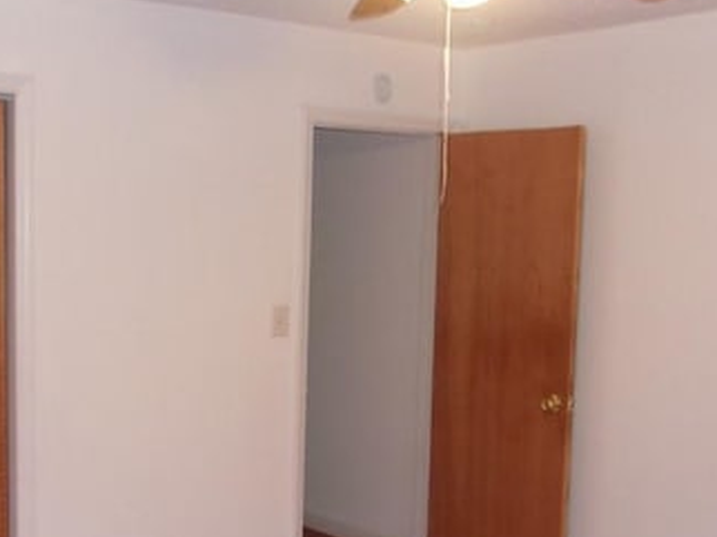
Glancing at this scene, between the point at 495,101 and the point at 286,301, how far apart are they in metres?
1.24

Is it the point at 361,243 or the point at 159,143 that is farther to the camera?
the point at 361,243

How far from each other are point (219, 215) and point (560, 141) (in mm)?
1300

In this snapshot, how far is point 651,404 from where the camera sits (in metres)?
4.00

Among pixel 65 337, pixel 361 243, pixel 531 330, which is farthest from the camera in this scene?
pixel 361 243

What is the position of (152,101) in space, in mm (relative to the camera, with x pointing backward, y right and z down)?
(-3731, -702, -565)

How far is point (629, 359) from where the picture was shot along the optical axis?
4.08 metres

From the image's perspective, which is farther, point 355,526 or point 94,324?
point 355,526

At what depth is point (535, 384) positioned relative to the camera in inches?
167

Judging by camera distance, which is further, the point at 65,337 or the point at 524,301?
the point at 524,301

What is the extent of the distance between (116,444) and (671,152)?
7.23ft

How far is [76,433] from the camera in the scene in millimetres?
3596

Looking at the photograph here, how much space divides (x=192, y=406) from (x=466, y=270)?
130 centimetres

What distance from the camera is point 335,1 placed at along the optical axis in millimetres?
3675

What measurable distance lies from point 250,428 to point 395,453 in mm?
1126

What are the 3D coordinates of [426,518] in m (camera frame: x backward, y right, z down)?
(-4.73, 0.30, 1.09)

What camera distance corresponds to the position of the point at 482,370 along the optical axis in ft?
14.6

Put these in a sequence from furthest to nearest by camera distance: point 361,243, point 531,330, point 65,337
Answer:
point 361,243 > point 531,330 > point 65,337

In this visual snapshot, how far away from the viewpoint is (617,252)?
4124 millimetres

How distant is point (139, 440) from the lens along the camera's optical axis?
3757 mm

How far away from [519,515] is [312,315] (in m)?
1.65

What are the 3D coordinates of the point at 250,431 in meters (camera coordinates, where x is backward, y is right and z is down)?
(-4.08, -0.41, 0.62)

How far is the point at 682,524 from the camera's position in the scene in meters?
3.89
